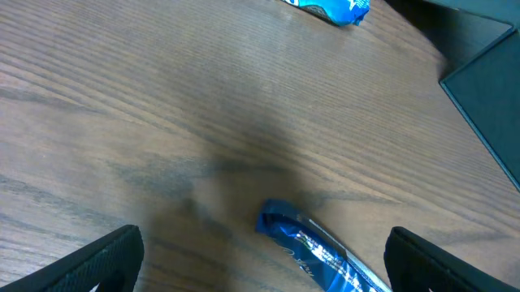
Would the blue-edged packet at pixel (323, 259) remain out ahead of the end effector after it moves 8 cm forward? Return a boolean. False
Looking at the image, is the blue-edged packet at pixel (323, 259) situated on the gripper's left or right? Right.
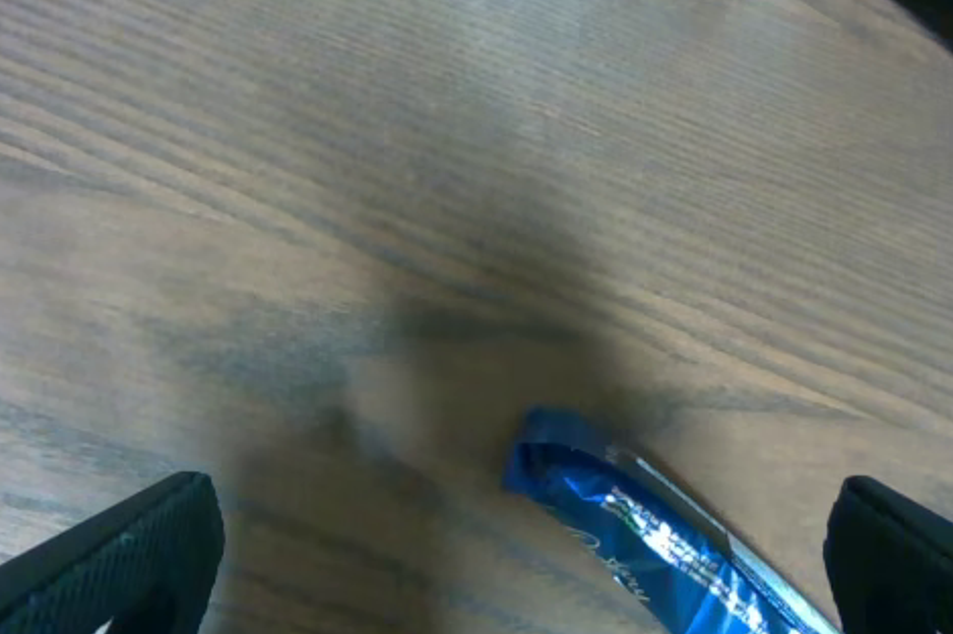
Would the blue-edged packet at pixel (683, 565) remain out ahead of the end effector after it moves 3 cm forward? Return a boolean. True
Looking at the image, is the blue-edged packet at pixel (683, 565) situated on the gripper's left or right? Right.
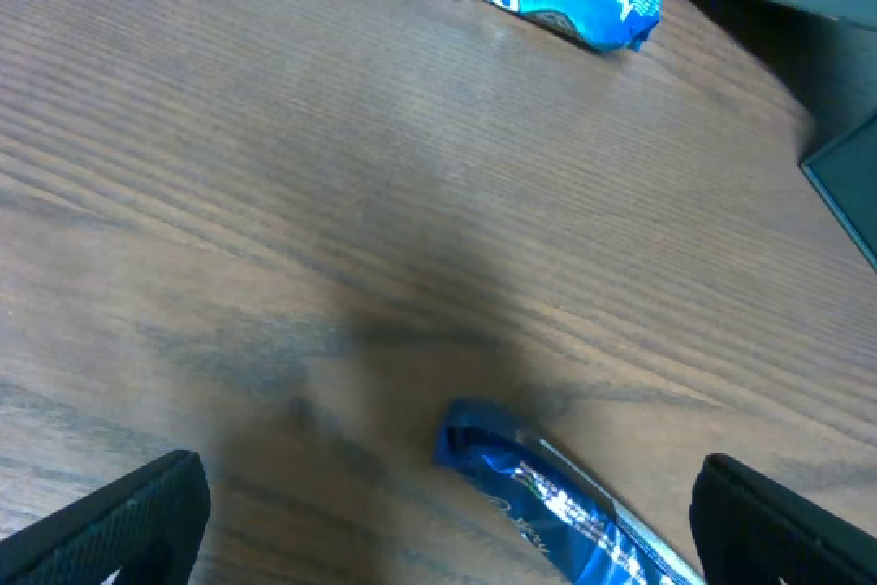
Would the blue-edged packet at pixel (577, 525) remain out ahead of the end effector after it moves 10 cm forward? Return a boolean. False
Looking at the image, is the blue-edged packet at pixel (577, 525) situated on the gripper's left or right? Right.
